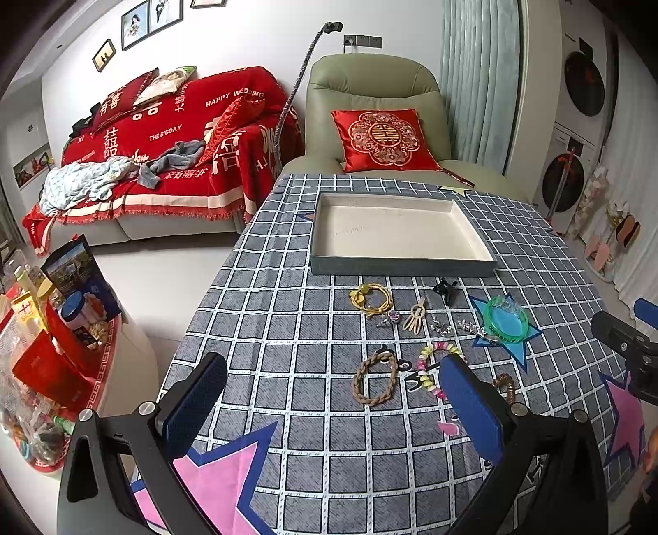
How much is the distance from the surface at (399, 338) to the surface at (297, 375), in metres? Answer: 0.127 meters
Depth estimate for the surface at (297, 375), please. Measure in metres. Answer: 0.260 meters
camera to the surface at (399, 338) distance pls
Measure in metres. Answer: 0.291 meters
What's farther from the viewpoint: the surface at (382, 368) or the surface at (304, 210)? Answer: the surface at (304, 210)
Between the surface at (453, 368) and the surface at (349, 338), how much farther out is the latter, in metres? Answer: 0.202 meters
